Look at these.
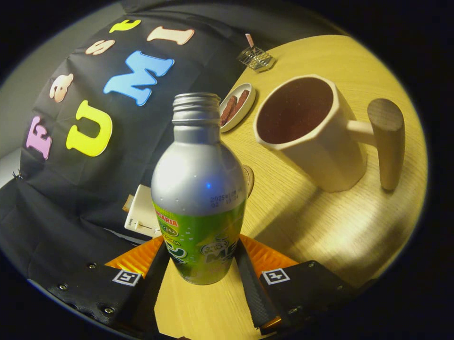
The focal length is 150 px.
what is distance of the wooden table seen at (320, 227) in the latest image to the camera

15.5 cm, roughly.

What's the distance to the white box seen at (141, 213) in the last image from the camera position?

Around 41.8 cm.

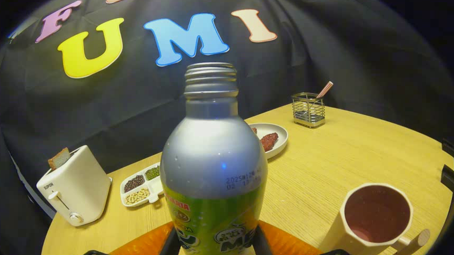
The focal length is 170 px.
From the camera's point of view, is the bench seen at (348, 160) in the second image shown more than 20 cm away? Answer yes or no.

yes

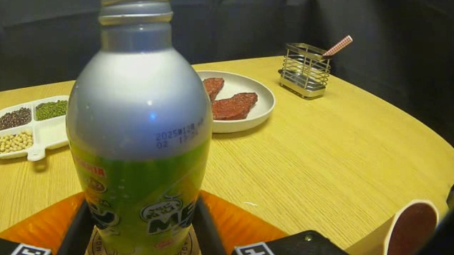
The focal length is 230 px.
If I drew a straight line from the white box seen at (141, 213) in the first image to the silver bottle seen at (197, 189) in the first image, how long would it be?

They're about 44.7 cm apart.

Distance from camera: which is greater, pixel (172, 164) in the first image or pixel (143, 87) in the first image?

Pixel (143, 87) in the first image is further away.

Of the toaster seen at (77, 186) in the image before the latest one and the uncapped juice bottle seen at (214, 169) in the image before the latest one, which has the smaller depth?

That would be the uncapped juice bottle.

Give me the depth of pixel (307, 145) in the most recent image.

About 32.0 cm from the camera.

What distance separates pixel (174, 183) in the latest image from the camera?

It's roughly 9.2 cm from the lens.

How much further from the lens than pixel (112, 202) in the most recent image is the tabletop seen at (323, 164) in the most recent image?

19.6 cm.

